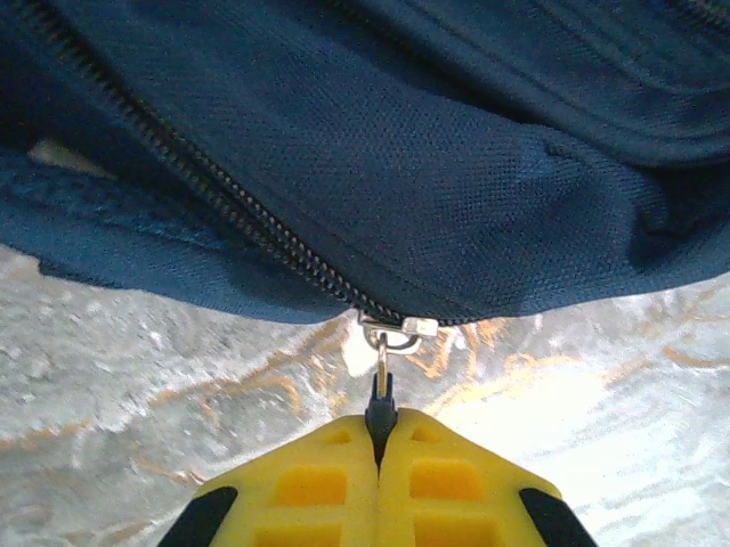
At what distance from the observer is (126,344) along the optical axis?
0.429 ft

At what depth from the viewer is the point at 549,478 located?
15.5 centimetres

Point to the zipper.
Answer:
(228, 206)

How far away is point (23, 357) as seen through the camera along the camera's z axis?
0.416ft

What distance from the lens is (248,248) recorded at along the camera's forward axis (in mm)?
121

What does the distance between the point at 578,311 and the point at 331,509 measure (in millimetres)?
124

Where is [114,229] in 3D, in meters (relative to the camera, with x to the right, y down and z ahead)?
(-0.065, -0.011, 0.116)

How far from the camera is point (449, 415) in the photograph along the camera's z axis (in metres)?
0.15

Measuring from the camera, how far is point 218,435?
137mm

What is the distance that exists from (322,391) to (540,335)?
75mm

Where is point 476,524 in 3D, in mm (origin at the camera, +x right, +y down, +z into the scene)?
(15, 33, 58)

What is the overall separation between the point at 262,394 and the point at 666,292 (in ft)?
0.47

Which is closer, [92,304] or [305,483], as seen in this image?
[305,483]

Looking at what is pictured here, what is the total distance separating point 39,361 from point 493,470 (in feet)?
0.42

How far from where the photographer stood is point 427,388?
146 millimetres

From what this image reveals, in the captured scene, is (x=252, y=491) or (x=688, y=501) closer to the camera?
(x=252, y=491)

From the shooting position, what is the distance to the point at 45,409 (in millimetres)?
128
